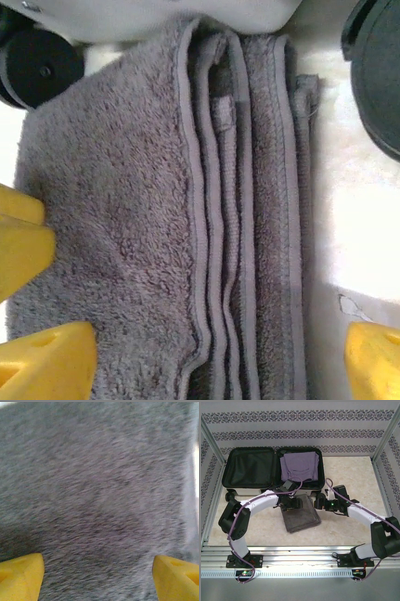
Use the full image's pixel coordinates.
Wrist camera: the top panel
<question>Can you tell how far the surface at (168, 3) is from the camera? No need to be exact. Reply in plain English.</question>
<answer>Roughly 15 cm from the viewpoint.</answer>
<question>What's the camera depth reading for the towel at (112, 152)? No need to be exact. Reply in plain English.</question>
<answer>It's about 19 cm away.</answer>
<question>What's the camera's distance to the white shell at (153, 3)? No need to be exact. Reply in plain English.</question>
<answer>Estimated at 16 cm.</answer>
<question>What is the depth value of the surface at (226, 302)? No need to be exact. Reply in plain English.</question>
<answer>Approximately 15 cm.</answer>
